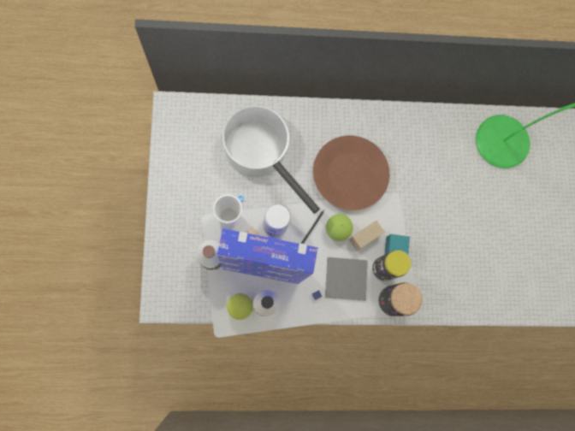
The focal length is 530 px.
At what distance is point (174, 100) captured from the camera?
146.9cm

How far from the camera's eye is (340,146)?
1468 mm

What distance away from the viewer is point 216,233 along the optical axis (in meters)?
1.41

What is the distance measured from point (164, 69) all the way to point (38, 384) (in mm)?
1333

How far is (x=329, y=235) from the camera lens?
1.39 meters

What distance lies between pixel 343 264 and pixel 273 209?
255mm

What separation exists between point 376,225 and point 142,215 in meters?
1.15

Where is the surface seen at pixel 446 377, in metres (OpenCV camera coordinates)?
(0.644, 0.658, 2.153)

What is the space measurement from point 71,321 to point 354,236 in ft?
4.24

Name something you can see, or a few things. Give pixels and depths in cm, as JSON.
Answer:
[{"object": "jar", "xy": [391, 265], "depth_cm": 128.0}, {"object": "bottle", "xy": [266, 303], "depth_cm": 122.4}, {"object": "can", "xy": [276, 220], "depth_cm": 130.1}, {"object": "plate", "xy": [351, 173], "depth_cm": 146.4}]

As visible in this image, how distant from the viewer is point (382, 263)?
4.279ft

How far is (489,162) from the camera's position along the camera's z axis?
1494mm

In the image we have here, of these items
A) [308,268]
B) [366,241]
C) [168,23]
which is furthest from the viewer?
[366,241]

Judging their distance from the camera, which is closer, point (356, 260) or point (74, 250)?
point (356, 260)

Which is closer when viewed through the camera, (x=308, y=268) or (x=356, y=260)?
(x=308, y=268)

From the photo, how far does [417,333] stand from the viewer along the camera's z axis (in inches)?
85.82

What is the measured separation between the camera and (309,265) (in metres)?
1.09

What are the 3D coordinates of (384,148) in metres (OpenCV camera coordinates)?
(0.273, -0.188, 1.491)
